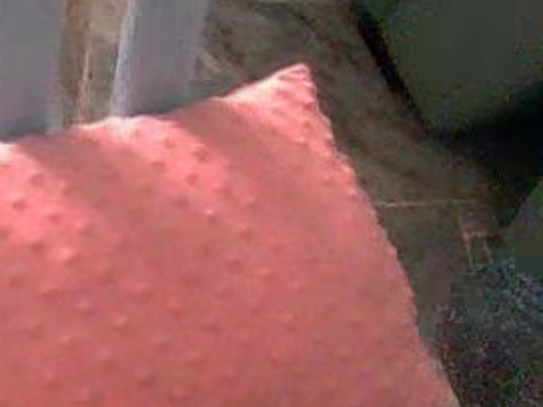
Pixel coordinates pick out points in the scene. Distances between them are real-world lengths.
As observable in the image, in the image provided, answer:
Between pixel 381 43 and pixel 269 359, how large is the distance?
72.8 centimetres

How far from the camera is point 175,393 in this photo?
15.07 inches

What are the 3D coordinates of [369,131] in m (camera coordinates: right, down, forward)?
(0.112, -0.083, 0.992)

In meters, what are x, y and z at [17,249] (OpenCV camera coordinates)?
(-0.124, 0.023, 0.383)

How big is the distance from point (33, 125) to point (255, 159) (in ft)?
0.424

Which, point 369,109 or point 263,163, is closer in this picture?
point 263,163

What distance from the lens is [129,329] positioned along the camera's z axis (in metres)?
0.383

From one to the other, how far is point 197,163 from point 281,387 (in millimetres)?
129

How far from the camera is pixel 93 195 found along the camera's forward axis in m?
0.414

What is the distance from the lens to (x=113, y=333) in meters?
0.379

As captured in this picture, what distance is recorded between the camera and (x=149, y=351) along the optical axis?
38.3 cm

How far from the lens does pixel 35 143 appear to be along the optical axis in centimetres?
43.5

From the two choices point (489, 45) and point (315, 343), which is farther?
point (489, 45)

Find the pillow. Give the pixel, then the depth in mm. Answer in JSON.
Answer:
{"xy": [73, 303], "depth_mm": 378}

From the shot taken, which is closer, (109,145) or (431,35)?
(109,145)

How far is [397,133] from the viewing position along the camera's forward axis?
3.301ft

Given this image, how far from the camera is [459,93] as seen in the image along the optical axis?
91.3 cm

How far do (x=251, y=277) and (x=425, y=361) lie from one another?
0.131 m
